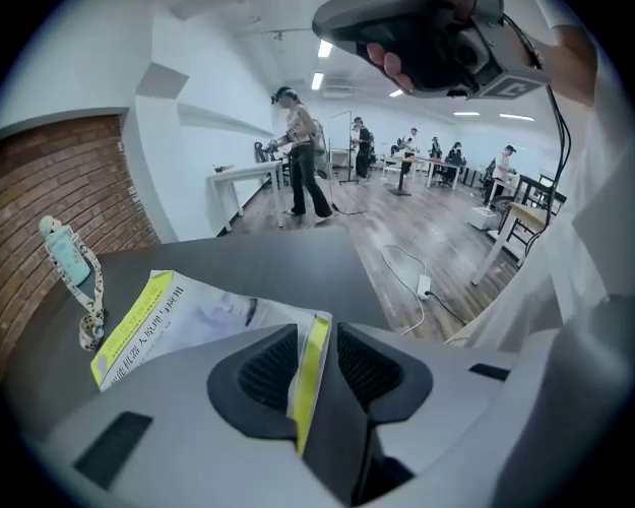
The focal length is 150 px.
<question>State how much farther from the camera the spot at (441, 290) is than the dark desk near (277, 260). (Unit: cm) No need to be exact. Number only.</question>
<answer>91</answer>
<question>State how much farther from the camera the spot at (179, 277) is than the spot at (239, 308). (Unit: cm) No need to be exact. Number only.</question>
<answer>3</answer>
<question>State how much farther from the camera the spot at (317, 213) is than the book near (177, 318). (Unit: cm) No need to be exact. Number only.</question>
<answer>210</answer>
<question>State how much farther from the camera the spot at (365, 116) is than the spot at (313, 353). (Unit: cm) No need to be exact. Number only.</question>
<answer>430</answer>
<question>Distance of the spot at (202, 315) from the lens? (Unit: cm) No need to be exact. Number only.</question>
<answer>15</answer>
